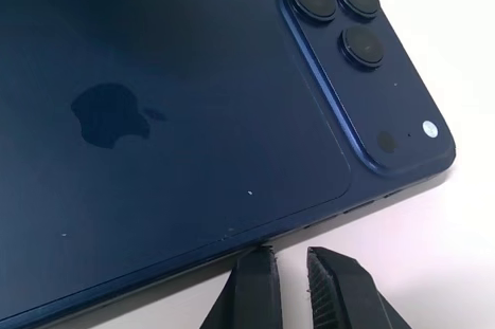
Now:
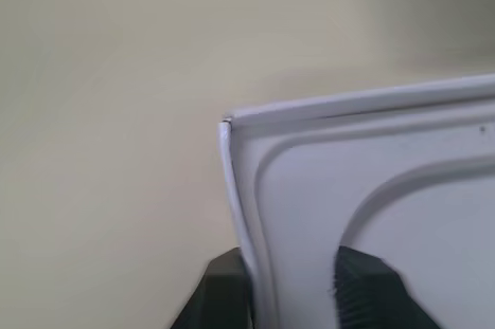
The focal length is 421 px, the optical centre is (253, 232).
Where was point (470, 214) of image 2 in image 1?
out of view
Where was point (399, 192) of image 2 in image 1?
out of view
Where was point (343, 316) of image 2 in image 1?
on the gripper
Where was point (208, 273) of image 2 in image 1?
on the gripper
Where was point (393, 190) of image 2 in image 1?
out of view
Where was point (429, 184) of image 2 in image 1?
out of view
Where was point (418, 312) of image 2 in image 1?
on the gripper
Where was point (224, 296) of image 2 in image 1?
on the gripper
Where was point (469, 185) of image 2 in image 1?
out of view
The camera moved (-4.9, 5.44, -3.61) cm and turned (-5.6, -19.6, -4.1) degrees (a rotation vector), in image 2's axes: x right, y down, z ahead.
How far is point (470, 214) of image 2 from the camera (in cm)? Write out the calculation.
Same point in image 1: out of view, so can't triangulate
Depth: about 10.8 cm
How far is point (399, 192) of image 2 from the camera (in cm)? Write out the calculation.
Same point in image 1: out of view, so can't triangulate
Depth: about 10.6 cm
